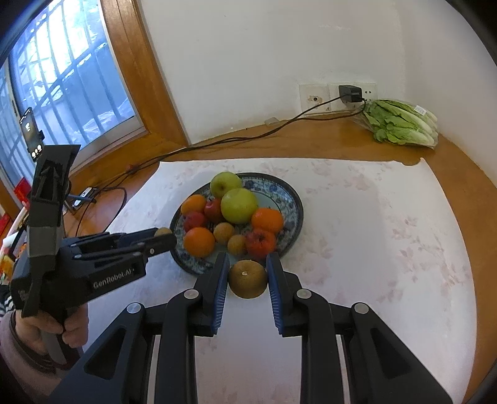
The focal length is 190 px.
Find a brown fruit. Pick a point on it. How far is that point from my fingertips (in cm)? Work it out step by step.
Where the fingertips would meet: pixel (250, 262), depth ≈ 12.9 cm
Brown fruit: pixel (248, 279), depth ≈ 10.2 cm
Forward = object depth − fingertip depth = 10.2 − 12.9 = -2.7 cm
Right of the fingertips ≈ -0.2 cm
Down from the fingertips ≈ 0.2 cm
Distance = √(forward² + right² + down²) = √((-2.7)² + (-0.2)² + 0.2²) = 2.7 cm
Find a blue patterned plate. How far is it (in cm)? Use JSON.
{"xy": [294, 199], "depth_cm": 24.0}
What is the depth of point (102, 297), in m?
0.204
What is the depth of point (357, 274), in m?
0.168
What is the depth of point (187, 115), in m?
0.450
